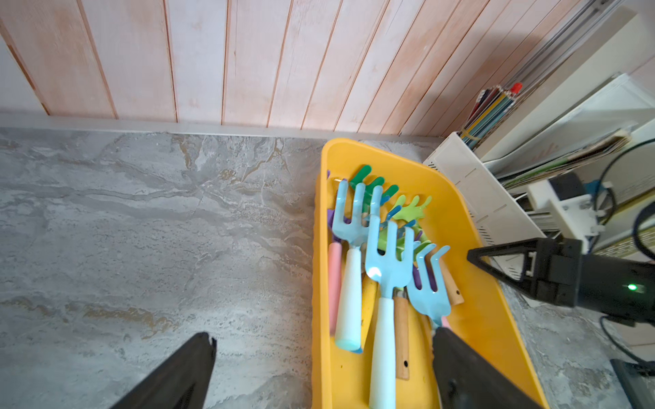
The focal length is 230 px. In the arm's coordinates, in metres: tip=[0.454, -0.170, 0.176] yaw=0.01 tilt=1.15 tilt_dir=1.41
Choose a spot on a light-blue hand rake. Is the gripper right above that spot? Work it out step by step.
Light-blue hand rake: at (431, 297)
Spot straight below the gripper: (261, 370)
Gap right in the picture ≈ 0.194 m
Gap up in the picture ≈ 0.074 m
Picture right, in the arm's axes = (cos(yaw), sin(yaw)) = (cos(0.01), sin(0.01)) = (1.000, 0.010)
Picture up, in the arm's axes = (-sin(yaw), cos(yaw)) = (-0.010, 1.000)
Move = gap right * picture right + gap up * picture up = 0.194 * (1.000, 0.010) + 0.074 * (-0.010, 1.000) = (0.193, 0.076) m
New position = tip + move = (0.454, -0.170) + (0.193, 0.076) = (0.647, -0.094) m
Distance to move = sqrt(0.193^2 + 0.076^2) = 0.207 m
Lined up (within 0.02 m)? 0.207 >= 0.02, so no
